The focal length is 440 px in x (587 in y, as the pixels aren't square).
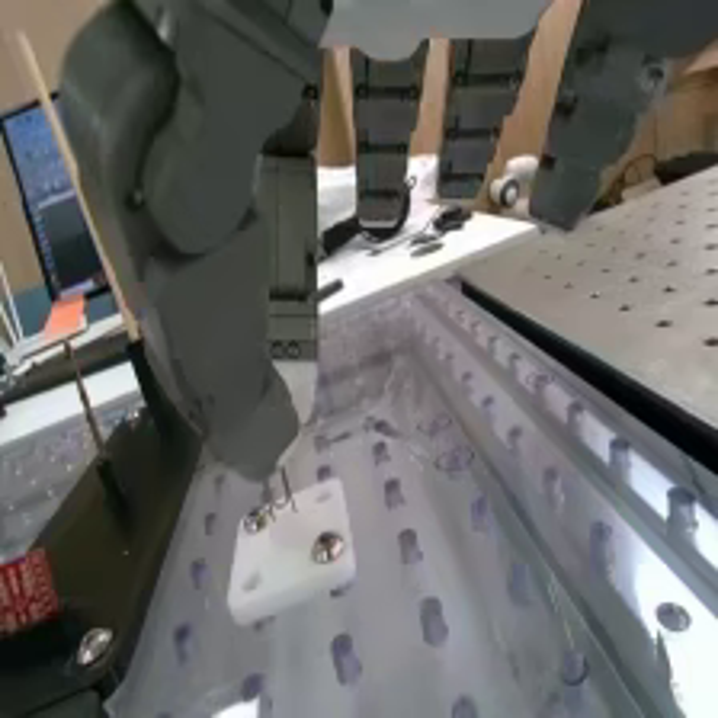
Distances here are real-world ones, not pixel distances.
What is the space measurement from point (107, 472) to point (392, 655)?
6.27 inches

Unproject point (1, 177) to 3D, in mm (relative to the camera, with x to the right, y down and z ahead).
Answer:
(-2057, -769, 2477)

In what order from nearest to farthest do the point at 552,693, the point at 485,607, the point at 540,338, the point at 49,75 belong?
the point at 552,693 → the point at 485,607 → the point at 540,338 → the point at 49,75

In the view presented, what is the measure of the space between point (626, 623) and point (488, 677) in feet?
0.111

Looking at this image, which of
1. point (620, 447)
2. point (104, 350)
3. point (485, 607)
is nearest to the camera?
point (485, 607)

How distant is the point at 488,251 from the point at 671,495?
0.571 meters

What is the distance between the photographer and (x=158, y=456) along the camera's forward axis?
232 mm

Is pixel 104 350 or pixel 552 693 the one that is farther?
pixel 104 350

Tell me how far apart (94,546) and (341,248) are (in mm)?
847

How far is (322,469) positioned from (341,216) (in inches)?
35.44

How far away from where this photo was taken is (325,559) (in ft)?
0.448

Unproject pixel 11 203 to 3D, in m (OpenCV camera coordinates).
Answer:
(-2.028, -0.668, 2.506)

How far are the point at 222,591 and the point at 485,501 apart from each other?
0.301ft

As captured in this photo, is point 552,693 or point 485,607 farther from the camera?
point 485,607

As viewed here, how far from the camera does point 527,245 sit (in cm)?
37.4

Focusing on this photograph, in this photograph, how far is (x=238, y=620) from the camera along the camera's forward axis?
0.134 meters

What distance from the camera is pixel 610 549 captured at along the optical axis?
0.118 meters

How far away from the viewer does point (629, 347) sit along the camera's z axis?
0.195 meters

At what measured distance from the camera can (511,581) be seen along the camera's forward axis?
0.391 ft

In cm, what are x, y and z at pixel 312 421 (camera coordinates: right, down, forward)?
(-2.7, 2.5, 23.1)

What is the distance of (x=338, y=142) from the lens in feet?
8.390

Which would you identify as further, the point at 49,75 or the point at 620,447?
the point at 49,75

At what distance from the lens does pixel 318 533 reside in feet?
0.482
